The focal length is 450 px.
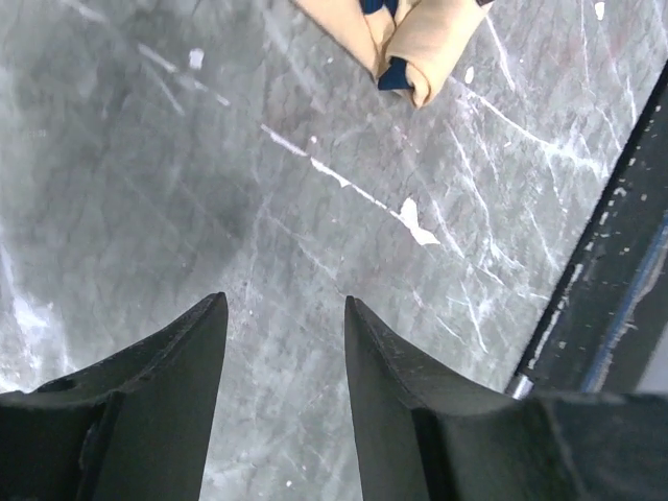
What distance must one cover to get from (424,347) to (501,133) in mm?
128

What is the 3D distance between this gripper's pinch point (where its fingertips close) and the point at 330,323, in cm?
8.3

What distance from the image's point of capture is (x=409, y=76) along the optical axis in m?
0.199

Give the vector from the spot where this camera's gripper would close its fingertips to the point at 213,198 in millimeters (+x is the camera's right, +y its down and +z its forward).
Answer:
(-36, -41, 43)

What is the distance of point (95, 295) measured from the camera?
0.176 meters

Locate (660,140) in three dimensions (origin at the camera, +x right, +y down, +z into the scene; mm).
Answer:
(224, -76, 323)

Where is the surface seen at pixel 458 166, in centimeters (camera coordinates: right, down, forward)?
(6.7, -4.6, 24.9)

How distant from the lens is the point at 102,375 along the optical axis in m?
0.078

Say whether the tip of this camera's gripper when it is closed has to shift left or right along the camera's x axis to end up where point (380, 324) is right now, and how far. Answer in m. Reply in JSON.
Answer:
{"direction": "right", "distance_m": 0.028}

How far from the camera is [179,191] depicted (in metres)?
0.185

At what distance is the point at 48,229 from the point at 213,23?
0.105 m

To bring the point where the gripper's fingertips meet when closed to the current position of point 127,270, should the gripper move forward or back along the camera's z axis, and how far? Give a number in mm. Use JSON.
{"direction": "forward", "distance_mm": 31}

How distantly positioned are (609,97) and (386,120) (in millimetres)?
166

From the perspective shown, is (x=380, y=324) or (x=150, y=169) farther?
(x=150, y=169)

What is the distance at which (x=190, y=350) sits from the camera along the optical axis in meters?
0.100

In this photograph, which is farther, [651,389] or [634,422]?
[651,389]

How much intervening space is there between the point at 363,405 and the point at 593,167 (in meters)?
0.266

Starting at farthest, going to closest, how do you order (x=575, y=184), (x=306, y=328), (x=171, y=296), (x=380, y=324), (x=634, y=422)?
(x=575, y=184)
(x=306, y=328)
(x=171, y=296)
(x=380, y=324)
(x=634, y=422)

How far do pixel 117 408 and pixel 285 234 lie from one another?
0.496 ft

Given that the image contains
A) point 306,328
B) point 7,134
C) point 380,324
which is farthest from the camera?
point 306,328

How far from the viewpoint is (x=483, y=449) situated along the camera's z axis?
4.5 cm

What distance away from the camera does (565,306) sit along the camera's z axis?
307 mm

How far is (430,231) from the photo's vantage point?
24.8 cm

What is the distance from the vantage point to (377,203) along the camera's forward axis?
22.9 cm

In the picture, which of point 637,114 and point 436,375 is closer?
point 436,375

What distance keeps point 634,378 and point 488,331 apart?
154mm

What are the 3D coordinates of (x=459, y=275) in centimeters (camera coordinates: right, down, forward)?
(7.1, 1.4, 26.2)
